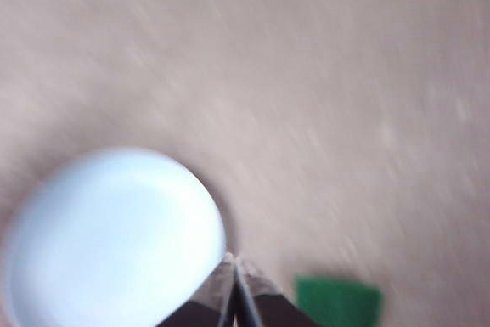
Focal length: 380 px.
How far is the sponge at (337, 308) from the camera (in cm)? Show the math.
Physical span ~ 6.2 cm
Edges: (296, 301), (378, 315)
Span in pixels = sqrt((378 - 296)**2 + (315 - 301)**2) = 83 px
Depth = focal length * physical span / span in pixels = 380 * 6.2 / 83 = 28.4 cm
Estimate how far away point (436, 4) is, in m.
0.46
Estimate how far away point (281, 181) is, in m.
0.38
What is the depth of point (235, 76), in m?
0.44
